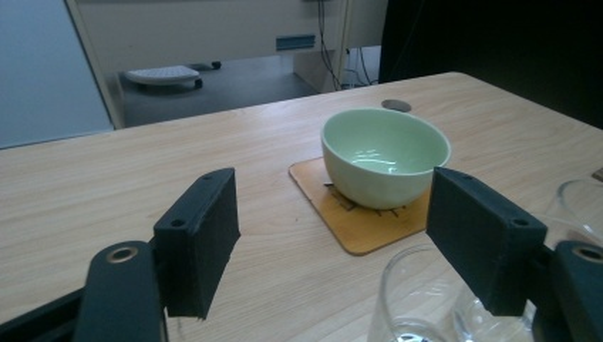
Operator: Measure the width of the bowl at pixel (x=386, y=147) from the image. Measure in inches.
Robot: Roughly 4.4 inches.
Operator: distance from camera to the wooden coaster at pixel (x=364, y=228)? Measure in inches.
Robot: Roughly 11.3 inches.
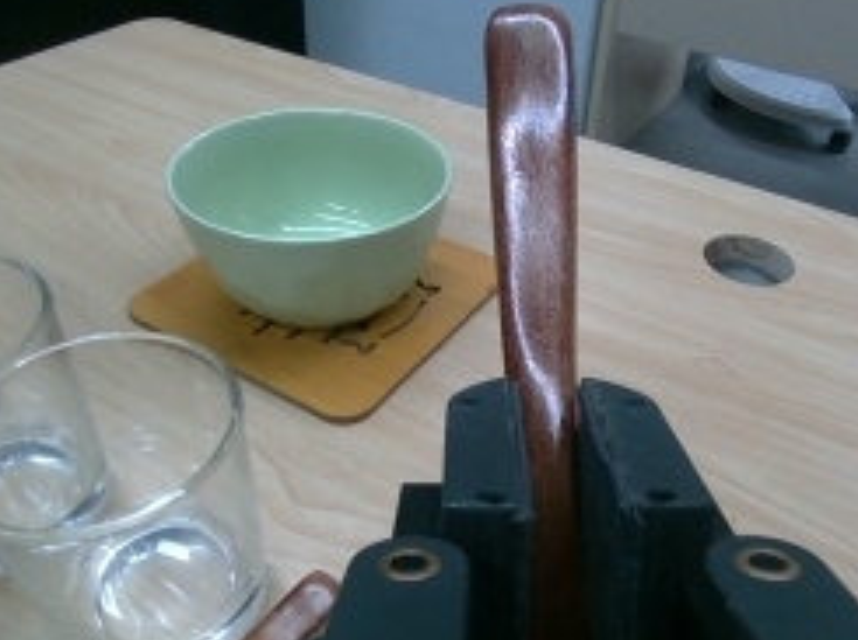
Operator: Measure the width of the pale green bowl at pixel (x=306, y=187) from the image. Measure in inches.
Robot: Roughly 4.0 inches.
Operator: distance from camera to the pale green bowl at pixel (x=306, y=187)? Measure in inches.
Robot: Roughly 15.0 inches.
